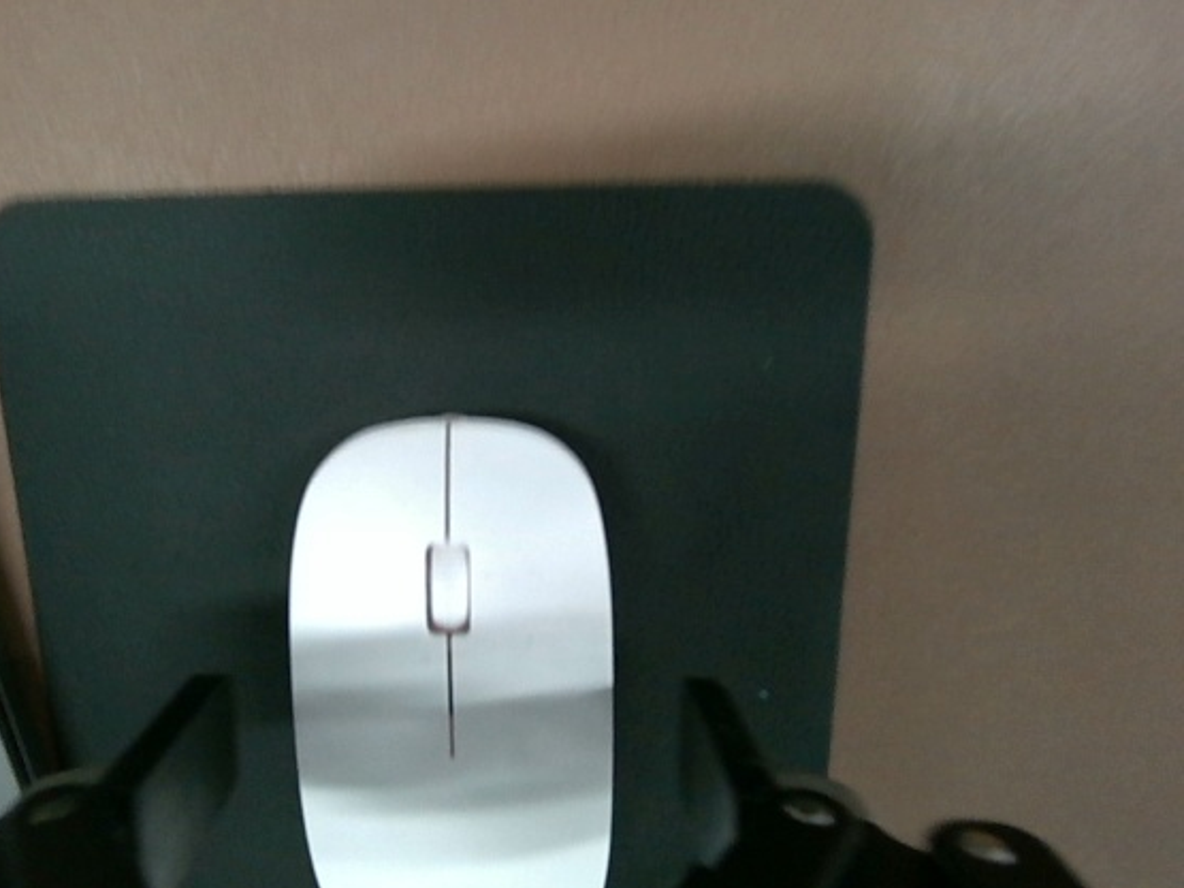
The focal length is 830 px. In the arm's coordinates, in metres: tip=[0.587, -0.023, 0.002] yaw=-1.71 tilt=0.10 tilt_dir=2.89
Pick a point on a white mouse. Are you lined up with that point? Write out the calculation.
White mouse: at (451, 654)
Where the gripper would land: (456, 729)
Error right in the picture ~ 0.001 m
Error up in the picture ~ 0.021 m
Picture right, in the arm's axes = (cos(yaw), sin(yaw)) = (cos(-1.71), sin(-1.71)) = (-0.139, -0.990)
Picture up, in the arm's axes = (-sin(yaw), cos(yaw)) = (0.990, -0.139)
Move = error right * picture right + error up * picture up = 0.001 * (-0.139, -0.990) + 0.021 * (0.990, -0.139) = (0.021, -0.004) m
Goal = tip + move = (0.587, -0.023) + (0.021, -0.004) = (0.608, -0.027) m
Distance to move = sqrt(0.021**2 + (-0.004)**2) = 0.021 m
Lined up (within 0.02 m)? 0.021 >= 0.02, so no
